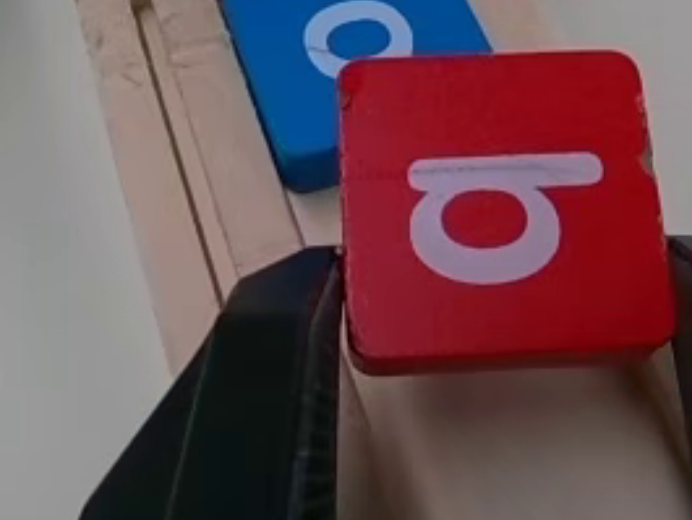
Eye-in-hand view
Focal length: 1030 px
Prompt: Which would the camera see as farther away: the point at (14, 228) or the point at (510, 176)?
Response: The point at (14, 228) lies farther out.

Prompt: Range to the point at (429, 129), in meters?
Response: It's about 0.099 m away.

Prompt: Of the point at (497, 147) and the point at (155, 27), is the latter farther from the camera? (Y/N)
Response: Y.

